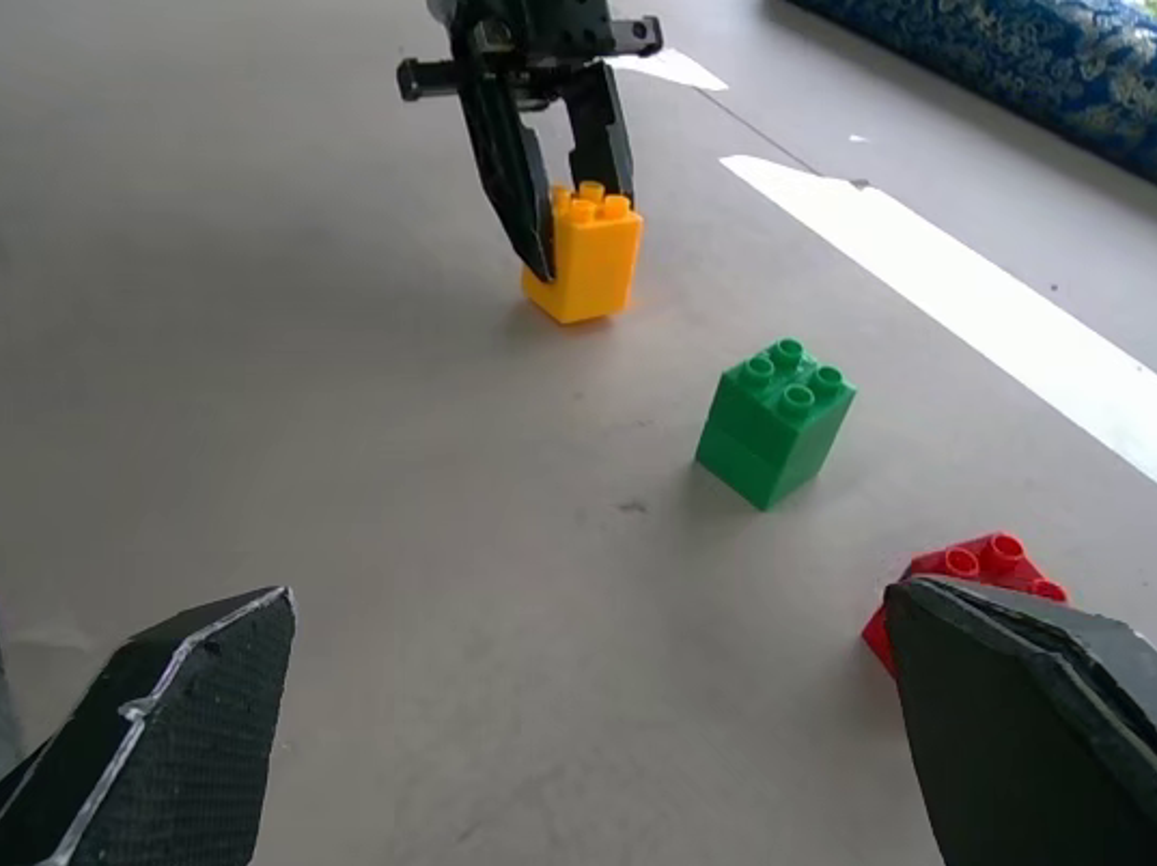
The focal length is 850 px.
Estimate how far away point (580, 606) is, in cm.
23.8
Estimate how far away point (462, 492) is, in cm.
26.3
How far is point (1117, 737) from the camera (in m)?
0.064
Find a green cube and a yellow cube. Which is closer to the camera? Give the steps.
Green cube: pixel (774, 423), depth ≈ 25.1 cm
Yellow cube: pixel (580, 246), depth ≈ 29.7 cm
Depths: 25.1 < 29.7
Answer: green cube
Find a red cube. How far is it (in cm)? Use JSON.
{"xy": [998, 561], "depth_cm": 20.9}
